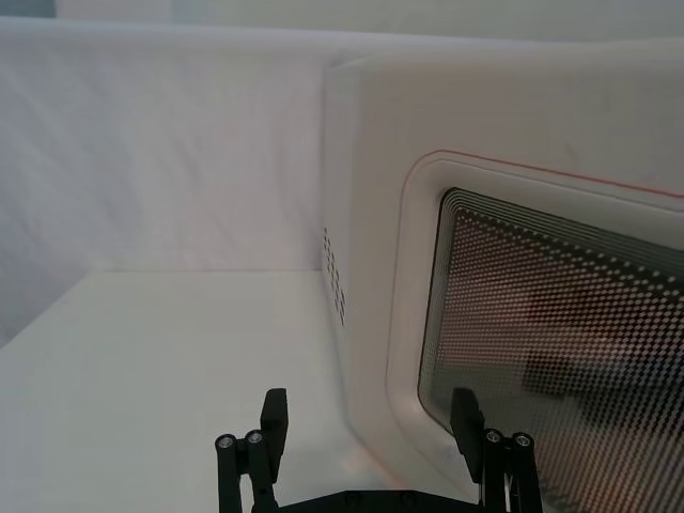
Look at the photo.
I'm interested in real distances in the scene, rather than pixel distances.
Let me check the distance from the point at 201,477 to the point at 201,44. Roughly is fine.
The 3D distance between the point at 201,477 and the point at 201,44 comes to 42 centimeters.
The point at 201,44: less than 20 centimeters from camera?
No.
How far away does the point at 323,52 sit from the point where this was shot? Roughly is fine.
The camera depth at the point at 323,52 is 47 centimeters.
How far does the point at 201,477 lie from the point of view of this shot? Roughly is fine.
In this image, the depth of the point at 201,477 is roughly 28 centimeters.
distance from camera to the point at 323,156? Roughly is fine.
The camera depth at the point at 323,156 is 51 centimeters.
